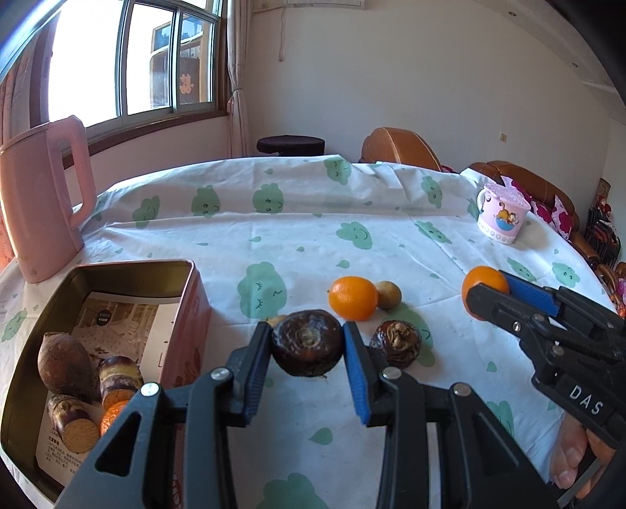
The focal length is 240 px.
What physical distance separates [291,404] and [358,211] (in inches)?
11.26

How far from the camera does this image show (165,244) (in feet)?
0.826

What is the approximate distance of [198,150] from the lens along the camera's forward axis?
158.4 cm

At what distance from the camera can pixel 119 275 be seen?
0.546ft

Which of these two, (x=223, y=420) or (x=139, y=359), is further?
(x=139, y=359)

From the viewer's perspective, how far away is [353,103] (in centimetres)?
190.4

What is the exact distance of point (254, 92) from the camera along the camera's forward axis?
1.895 m

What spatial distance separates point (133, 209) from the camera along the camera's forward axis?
287 mm

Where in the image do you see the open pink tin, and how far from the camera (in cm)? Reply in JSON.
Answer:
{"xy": [196, 298], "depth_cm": 15.6}

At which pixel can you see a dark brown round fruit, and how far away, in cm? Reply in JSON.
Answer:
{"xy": [306, 342], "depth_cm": 10.6}

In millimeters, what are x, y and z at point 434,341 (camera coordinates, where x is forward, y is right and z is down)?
(171, 106, 61)

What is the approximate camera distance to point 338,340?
0.109 meters

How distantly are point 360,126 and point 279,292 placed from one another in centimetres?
238.6

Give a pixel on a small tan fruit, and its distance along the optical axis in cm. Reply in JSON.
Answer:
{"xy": [388, 294], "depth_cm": 19.0}

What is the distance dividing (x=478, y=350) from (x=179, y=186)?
41.8cm

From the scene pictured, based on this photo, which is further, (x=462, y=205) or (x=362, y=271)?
(x=462, y=205)

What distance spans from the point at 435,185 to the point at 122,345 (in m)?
0.497

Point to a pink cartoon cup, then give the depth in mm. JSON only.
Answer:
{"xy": [502, 217], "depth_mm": 299}

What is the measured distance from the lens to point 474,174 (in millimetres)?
433

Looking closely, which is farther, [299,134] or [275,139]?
[299,134]

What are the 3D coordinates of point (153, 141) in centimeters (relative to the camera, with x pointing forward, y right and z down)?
(108.2, -92.8, -76.4)

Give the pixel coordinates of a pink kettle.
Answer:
(40, 196)

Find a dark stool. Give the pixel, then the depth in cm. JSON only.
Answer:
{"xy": [292, 145], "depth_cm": 175.8}
